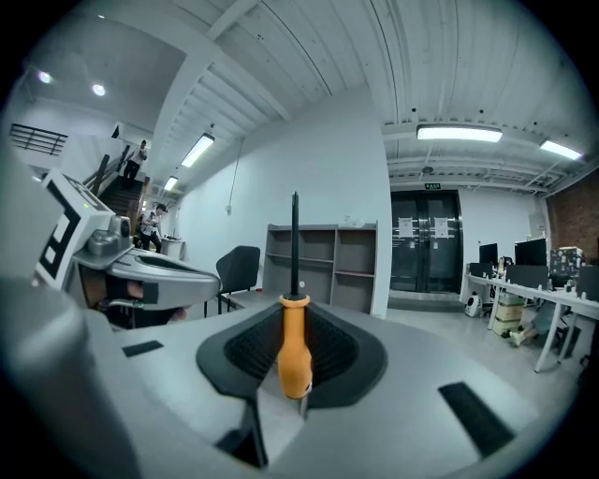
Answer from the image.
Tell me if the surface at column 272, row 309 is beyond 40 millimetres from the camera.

Yes.

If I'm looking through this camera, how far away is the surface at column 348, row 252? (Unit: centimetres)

Approx. 96.3 centimetres.

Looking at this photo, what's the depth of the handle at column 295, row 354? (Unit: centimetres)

Approx. 9.7 centimetres.

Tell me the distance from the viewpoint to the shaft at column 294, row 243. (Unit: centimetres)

Approx. 11.0 centimetres.

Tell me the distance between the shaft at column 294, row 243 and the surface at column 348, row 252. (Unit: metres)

Approx. 0.928 metres.

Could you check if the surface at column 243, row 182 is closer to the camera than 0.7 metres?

No.

